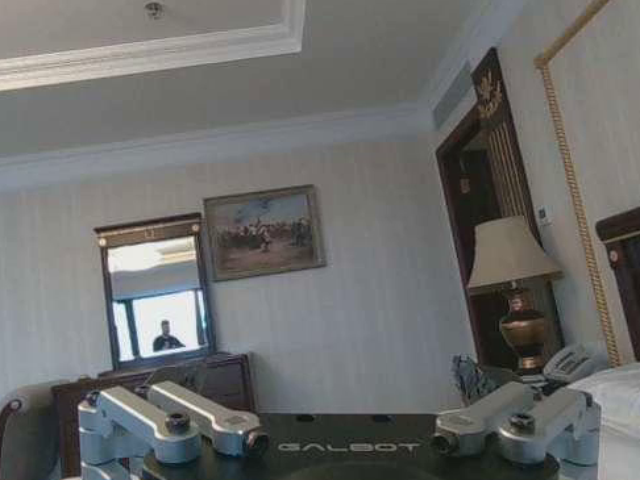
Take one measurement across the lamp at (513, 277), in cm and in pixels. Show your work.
Physical size ≈ 57.9 cm
Opposite edges: (505, 340), (522, 217)
Size in the image = √((522 − 505)² + (340 − 217)²) = 124 px
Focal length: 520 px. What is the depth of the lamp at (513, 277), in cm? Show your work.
Depth = focal length × physical size ÷ size in the image = 520 × 57.9 ÷ 124 = 242.8 cm
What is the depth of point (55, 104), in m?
3.030
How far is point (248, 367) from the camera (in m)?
3.112
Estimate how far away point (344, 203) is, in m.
3.793
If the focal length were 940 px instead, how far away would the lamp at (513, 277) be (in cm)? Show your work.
Depth = focal length × physical size ÷ size in the image = 940 × 57.9 ÷ 124 = 438.9 cm
